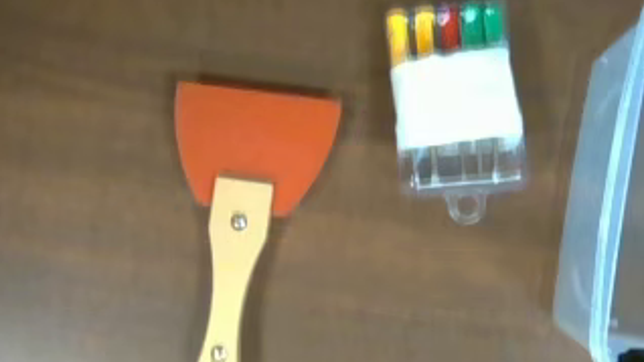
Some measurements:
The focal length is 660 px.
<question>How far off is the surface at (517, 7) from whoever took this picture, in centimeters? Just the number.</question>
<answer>39.5</answer>
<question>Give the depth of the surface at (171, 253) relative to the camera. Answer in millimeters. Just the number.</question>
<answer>393</answer>
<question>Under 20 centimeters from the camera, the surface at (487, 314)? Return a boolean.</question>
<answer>false</answer>
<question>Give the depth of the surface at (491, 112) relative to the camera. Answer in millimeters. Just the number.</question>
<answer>356</answer>
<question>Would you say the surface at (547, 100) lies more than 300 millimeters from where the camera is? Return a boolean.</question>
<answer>true</answer>
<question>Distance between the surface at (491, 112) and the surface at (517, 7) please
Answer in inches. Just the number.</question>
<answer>3.2</answer>
